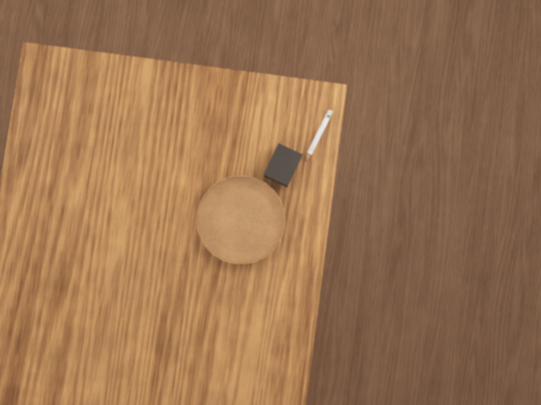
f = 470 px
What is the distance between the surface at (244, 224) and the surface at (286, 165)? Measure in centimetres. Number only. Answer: 14.1
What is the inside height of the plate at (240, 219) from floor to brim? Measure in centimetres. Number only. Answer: 1.8
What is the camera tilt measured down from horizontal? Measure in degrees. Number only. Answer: 87
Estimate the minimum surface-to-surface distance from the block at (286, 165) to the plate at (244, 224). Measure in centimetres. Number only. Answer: 1.1
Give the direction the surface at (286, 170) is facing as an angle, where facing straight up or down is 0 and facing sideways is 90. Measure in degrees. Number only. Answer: 0
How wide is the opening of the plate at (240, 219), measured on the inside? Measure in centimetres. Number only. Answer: 16.8
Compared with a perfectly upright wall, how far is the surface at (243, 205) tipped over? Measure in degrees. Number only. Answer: 90
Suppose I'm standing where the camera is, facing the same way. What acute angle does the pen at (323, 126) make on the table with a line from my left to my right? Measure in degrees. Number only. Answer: 63
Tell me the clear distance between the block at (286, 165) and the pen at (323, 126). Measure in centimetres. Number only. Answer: 0.8
